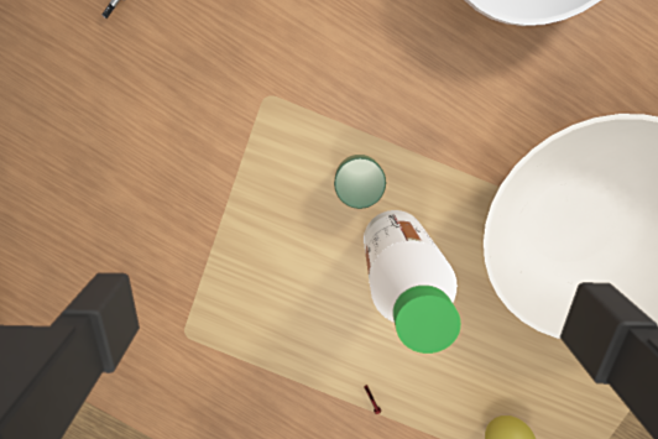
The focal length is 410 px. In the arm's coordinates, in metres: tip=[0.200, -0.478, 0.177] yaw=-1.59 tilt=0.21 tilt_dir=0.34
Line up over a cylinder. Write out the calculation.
Cylinder: pixel (359, 182)
Where the gripper would land: (347, 186)
Offset right in the picture ~ 0.008 m
Offset up in the picture ~ 0.003 m
Picture right, in the arm's axes = (cos(yaw), sin(yaw)) = (cos(-1.59), sin(-1.59)) = (-0.019, -1.000)
Picture up, in the arm's axes = (-sin(yaw), cos(yaw)) = (1.000, -0.019)
Move = offset right * picture right + offset up * picture up = 0.008 * (-0.019, -1.000) + 0.003 * (1.000, -0.019) = (0.003, -0.008) m
New position = tip + move = (0.200, -0.478) + (0.003, -0.008) = (0.203, -0.486) m
Length of the move = sqrt(0.003**2 + (-0.008)**2) = 0.009 m
Lined up already (within 0.02 m)? 0.009 < 0.02, so yes
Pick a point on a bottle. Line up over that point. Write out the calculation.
Bottle: pixel (411, 282)
Where the gripper would land: (347, 186)
Offset right in the picture ~ 0.033 m
Offset up in the picture ~ -0.033 m
Picture right, in the arm's axes = (cos(yaw), sin(yaw)) = (cos(-1.59), sin(-1.59)) = (-0.019, -1.000)
Picture up, in the arm's axes = (-sin(yaw), cos(yaw)) = (1.000, -0.019)
Move = offset right * picture right + offset up * picture up = 0.033 * (-0.019, -1.000) + (-0.033) * (1.000, -0.019) = (-0.034, -0.032) m
New position = tip + move = (0.200, -0.478) + (-0.034, -0.032) = (0.166, -0.510) m
Length of the move = sqrt((-0.034)**2 + (-0.032)**2) = 0.047 m
Lined up already (within 0.02 m)? 0.047 >= 0.02, so no
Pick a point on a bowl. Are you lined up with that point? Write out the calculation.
Bowl: pixel (601, 220)
Where the gripper would land: (347, 186)
Offset right in the picture ~ 0.192 m
Offset up in the picture ~ -0.024 m
Picture right, in the arm's axes = (cos(yaw), sin(yaw)) = (cos(-1.59), sin(-1.59)) = (-0.019, -1.000)
Picture up, in the arm's axes = (-sin(yaw), cos(yaw)) = (1.000, -0.019)
Move = offset right * picture right + offset up * picture up = 0.192 * (-0.019, -1.000) + (-0.024) * (1.000, -0.019) = (-0.028, -0.192) m
New position = tip + move = (0.200, -0.478) + (-0.028, -0.192) = (0.172, -0.670) m
Length of the move = sqrt((-0.028)**2 + (-0.192)**2) = 0.194 m
Lined up (within 0.02 m)? 0.194 >= 0.02, so no
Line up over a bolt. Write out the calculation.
Bolt: pixel (372, 400)
Where the gripper would land: (347, 186)
Offset right in the picture ~ 0.031 m
Offset up in the picture ~ -0.194 m
Picture right, in the arm's axes = (cos(yaw), sin(yaw)) = (cos(-1.59), sin(-1.59)) = (-0.019, -1.000)
Picture up, in the arm's axes = (-sin(yaw), cos(yaw)) = (1.000, -0.019)
Move = offset right * picture right + offset up * picture up = 0.031 * (-0.019, -1.000) + (-0.194) * (1.000, -0.019) = (-0.195, -0.027) m
New position = tip + move = (0.200, -0.478) + (-0.195, -0.027) = (0.005, -0.505) m
Length of the move = sqrt((-0.195)**2 + (-0.027)**2) = 0.197 m
Lined up already (within 0.02 m)? 0.197 >= 0.02, so no
